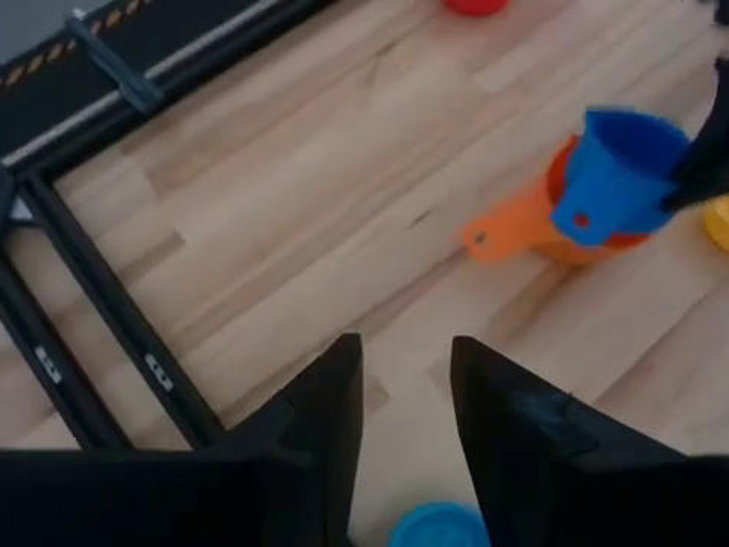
Operator: Is a small leftward camera yaw a good way to centre the blue cup @ <621, 198>?
[A] no
[B] yes
Robot: [A]
Operator: If the gripper moved left, as seen from its wrist camera, would that carry it toward the blue cup @ <621, 198>?
[A] no
[B] yes
Robot: [A]
Operator: If the wrist camera were remounted upside down, on which side of the gripper would the orange cup @ <527, 233> show up in its photos, right or left?
[A] right
[B] left
Robot: [B]
